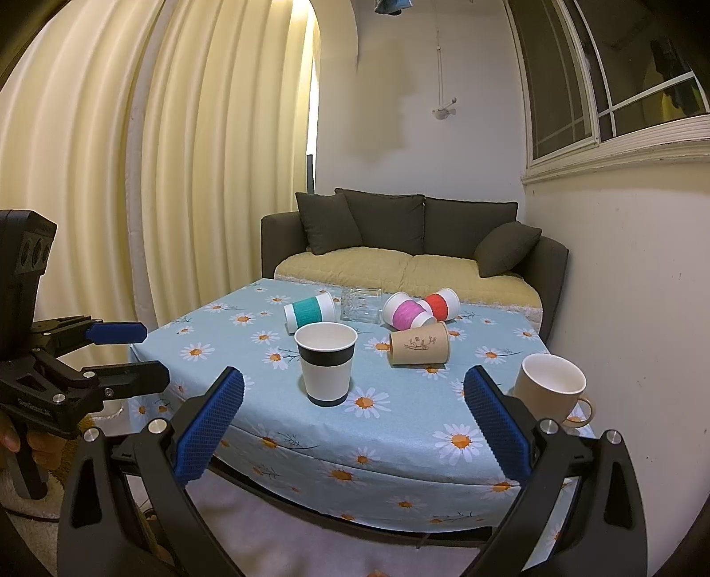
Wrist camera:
- What distance separates the point at 406,303 from the camera?
A. 517 mm B. 284 mm
- A
- please estimate depth for the point at 451,152
A. 370 mm B. 728 mm C. 1433 mm D. 2821 mm
- C
- From where the camera stands, is the point at 373,105 or the point at 438,398 closer?
A. the point at 373,105 B. the point at 438,398
- B
- Give me the depth of the point at 548,289.
A. 1979 mm B. 868 mm C. 1311 mm
- B
